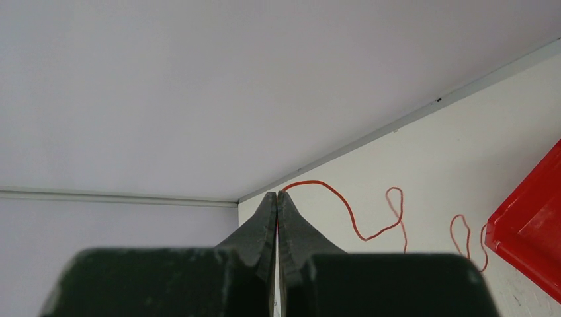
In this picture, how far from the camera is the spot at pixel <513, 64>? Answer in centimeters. Somewhere near 39.0 centimeters.
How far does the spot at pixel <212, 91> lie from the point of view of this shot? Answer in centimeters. I'd estimate 42.7 centimeters.
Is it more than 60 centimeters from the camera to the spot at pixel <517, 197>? No
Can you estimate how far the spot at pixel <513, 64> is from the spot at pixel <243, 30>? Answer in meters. It's about 0.369 meters.
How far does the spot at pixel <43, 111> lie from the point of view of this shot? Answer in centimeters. Somewhere near 44.7 centimeters.
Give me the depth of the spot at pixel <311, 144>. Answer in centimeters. The spot at pixel <311, 144> sits about 64.1 centimeters away.
